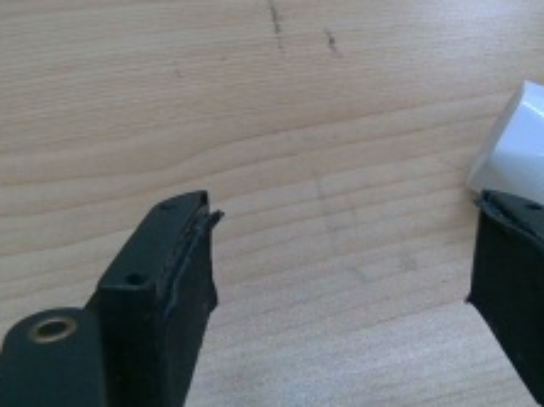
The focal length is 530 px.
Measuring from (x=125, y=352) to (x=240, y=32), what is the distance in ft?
0.579

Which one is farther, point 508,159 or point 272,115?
point 272,115

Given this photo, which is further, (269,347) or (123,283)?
(269,347)

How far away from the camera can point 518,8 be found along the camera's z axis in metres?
0.228

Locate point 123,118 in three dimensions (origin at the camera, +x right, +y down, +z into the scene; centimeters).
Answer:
(-5.5, -3.2, 19.9)

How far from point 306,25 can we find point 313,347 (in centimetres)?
13.8

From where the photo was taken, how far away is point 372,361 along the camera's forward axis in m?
0.148

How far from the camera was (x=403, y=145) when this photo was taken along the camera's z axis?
189mm

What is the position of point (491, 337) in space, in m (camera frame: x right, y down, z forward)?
(0.064, 0.039, 0.151)

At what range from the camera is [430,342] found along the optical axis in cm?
15.1

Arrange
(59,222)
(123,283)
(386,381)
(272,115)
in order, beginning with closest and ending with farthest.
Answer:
(123,283) < (386,381) < (59,222) < (272,115)

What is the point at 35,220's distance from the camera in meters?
0.176

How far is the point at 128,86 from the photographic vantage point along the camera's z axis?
207 millimetres

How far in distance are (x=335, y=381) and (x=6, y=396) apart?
10.4 cm

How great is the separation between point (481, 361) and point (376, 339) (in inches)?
1.17

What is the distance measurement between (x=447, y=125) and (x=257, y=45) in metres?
0.083

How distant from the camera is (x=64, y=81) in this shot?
0.210 m

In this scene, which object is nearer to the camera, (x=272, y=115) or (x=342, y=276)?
(x=342, y=276)

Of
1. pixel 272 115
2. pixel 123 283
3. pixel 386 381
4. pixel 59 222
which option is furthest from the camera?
pixel 272 115

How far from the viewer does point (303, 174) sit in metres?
0.183

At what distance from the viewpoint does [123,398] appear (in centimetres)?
7.3

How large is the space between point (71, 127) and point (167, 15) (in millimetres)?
68

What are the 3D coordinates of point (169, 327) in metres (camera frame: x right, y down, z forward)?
(-0.014, 0.017, 0.073)
